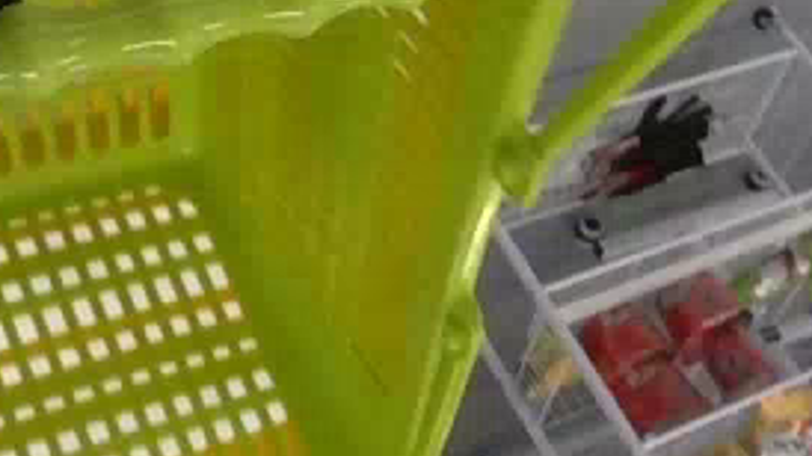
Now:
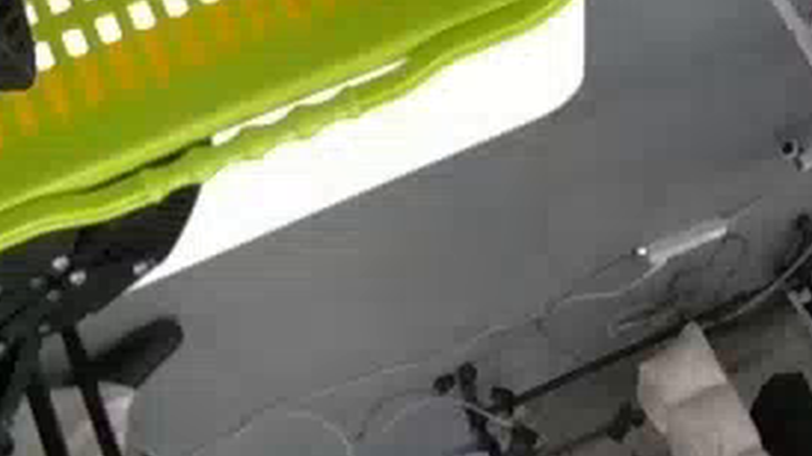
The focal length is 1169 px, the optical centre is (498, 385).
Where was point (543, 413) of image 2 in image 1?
out of view
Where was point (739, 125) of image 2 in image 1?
hidden
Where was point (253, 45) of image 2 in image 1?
out of view
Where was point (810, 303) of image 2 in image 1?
out of view
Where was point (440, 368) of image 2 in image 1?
out of view
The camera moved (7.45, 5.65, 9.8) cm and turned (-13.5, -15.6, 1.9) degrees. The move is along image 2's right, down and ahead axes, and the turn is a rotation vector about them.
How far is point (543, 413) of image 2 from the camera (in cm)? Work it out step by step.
Same point in image 1: out of view, so can't triangulate
Depth ≈ 370.3 cm
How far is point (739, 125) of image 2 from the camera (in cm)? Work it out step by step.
Same point in image 1: hidden, so can't triangulate
Depth ≈ 283.9 cm
